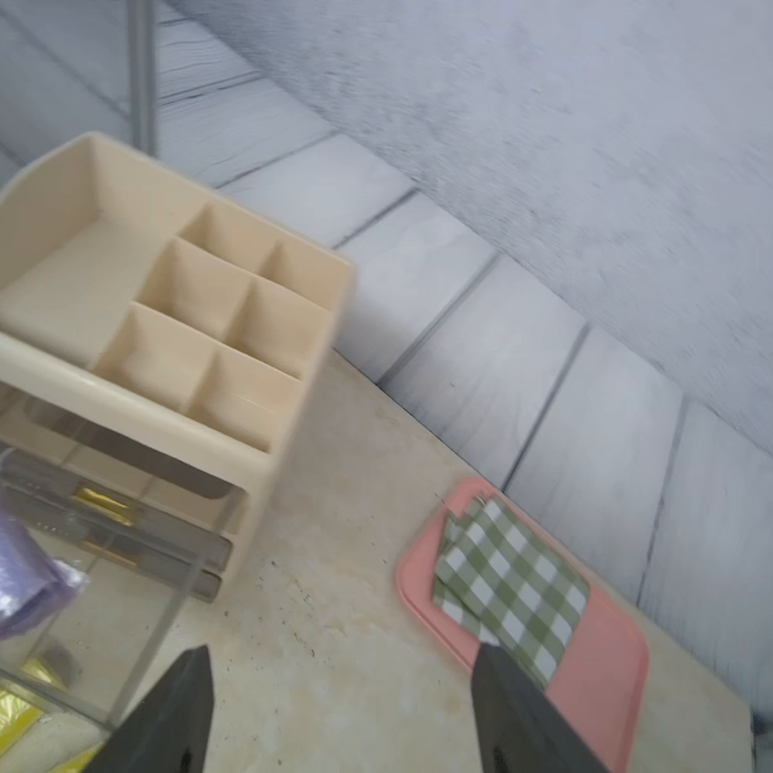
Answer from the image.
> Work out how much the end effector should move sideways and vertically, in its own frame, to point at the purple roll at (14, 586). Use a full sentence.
The in-plane displacement from the gripper axis to the purple roll at (14, 586) amounts to 0.169 meters left and 0.083 meters down.
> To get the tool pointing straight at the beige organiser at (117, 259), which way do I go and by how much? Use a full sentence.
For the TCP to aim directly at the beige organiser, the required in-plane correction is 0.156 meters left and 0.042 meters up.
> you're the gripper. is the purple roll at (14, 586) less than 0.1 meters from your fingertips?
no
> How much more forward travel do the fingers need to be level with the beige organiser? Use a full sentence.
To be level with the beige organiser, the gripper must still advance 0.237 meters.
